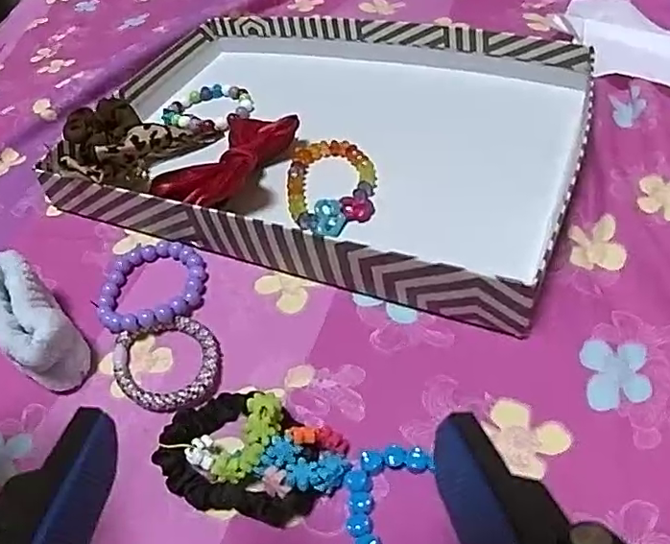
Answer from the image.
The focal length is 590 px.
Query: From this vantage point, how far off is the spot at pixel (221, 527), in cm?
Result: 21.7 cm
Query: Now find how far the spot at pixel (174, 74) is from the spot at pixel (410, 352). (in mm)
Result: 329 mm
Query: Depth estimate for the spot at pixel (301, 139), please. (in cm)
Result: 38.6 cm
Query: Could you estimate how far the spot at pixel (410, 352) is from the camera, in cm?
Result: 26.3 cm
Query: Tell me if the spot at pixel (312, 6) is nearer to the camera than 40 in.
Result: Yes
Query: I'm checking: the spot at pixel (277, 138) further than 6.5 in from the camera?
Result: Yes
